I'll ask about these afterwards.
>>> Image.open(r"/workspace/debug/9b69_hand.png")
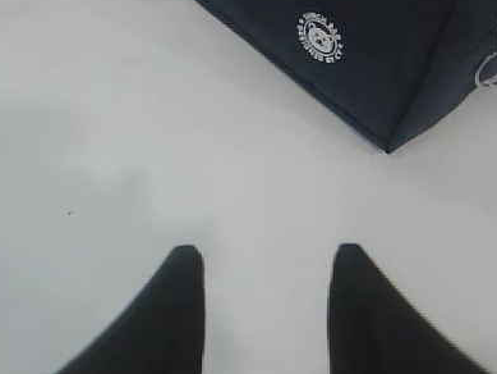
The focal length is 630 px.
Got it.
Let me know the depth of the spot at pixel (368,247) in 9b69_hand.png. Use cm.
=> 36.6 cm
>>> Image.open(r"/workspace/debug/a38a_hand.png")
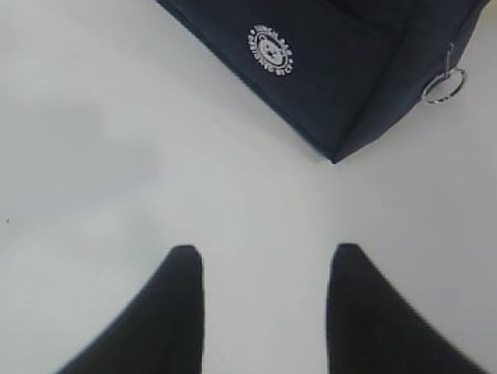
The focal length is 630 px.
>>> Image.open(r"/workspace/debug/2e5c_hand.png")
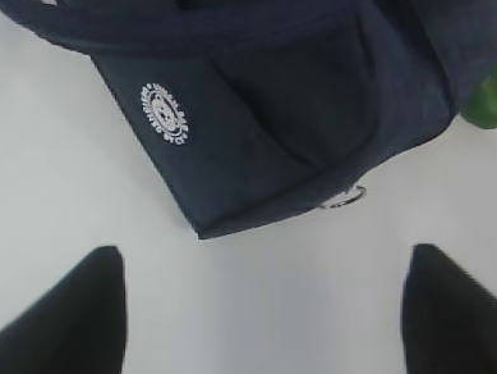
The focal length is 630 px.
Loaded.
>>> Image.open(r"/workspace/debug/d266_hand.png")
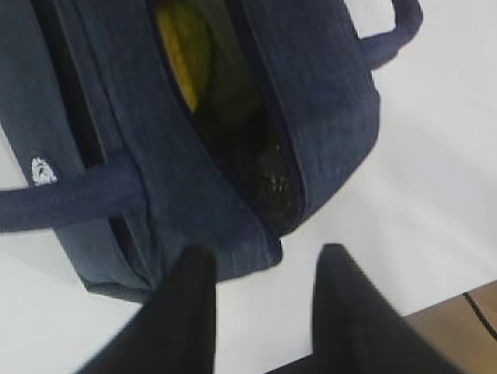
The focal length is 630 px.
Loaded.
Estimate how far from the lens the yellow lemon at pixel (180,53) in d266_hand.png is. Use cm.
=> 29.8 cm
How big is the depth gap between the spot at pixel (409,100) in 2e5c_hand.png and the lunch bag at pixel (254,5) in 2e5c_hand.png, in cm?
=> 3.4 cm
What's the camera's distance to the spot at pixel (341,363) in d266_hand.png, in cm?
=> 9.3 cm
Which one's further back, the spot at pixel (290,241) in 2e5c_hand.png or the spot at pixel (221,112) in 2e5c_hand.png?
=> the spot at pixel (290,241) in 2e5c_hand.png
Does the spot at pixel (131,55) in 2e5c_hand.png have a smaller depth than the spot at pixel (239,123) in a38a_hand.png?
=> yes
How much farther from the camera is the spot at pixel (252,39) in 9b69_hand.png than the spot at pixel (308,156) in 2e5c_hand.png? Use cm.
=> 18.2 cm
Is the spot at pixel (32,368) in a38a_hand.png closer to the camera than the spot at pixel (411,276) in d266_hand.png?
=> yes
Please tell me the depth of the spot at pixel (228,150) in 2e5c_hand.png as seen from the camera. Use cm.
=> 27.9 cm
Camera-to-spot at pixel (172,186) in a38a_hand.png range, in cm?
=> 38.5 cm
